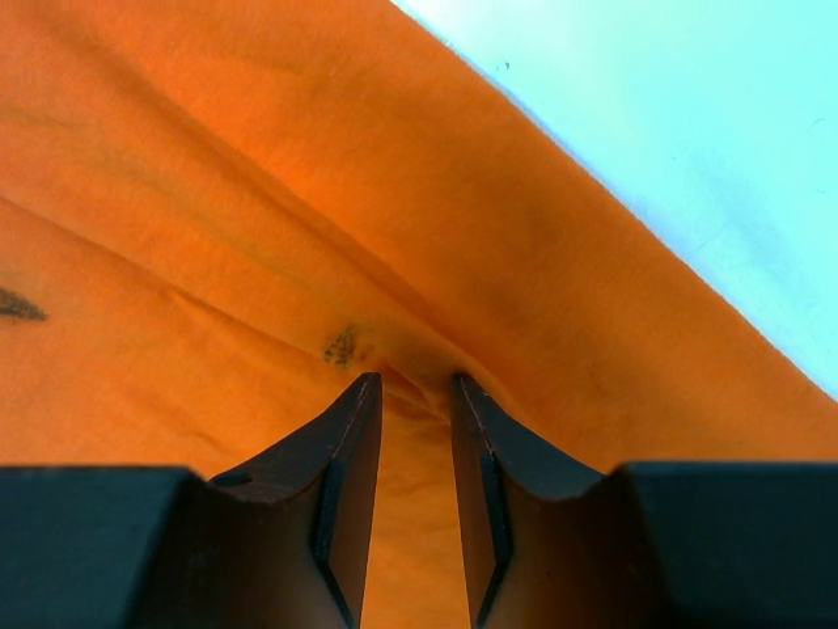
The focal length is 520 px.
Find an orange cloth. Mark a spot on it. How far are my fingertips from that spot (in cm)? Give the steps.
Where the fingertips would meet: pixel (414, 384), depth ≈ 14.9 cm
Orange cloth: pixel (269, 199), depth ≈ 13.6 cm
Ahead = object depth − fingertip depth = 13.6 − 14.9 = -1.3 cm
Right of the fingertips ≈ -3.8 cm
Down from the fingertips ≈ -5.1 cm
Straight-line distance = √(ahead² + right² + down²) = √((-1.3)² + (-3.8)² + (-5.1)²) = 6.5 cm
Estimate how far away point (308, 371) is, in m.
0.158
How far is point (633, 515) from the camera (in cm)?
3.1
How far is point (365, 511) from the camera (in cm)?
11.4
